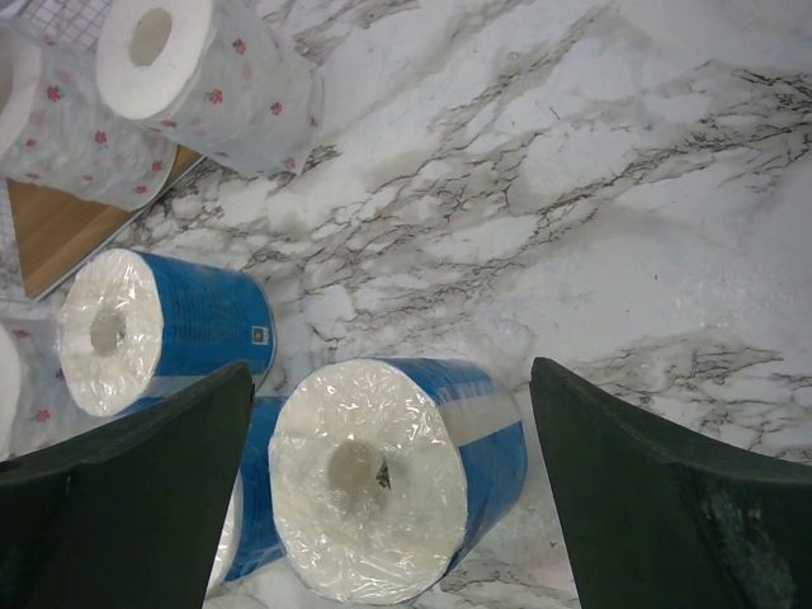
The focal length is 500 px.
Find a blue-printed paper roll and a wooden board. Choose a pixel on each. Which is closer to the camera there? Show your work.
Blue-printed paper roll: pixel (399, 456), depth ≈ 21.6 cm
Wooden board: pixel (60, 227), depth ≈ 51.2 cm
Compare the depths: 21.6 < 51.2
Closer: blue-printed paper roll
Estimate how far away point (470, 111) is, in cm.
33.6
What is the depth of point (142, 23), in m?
0.32
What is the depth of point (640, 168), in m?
0.28
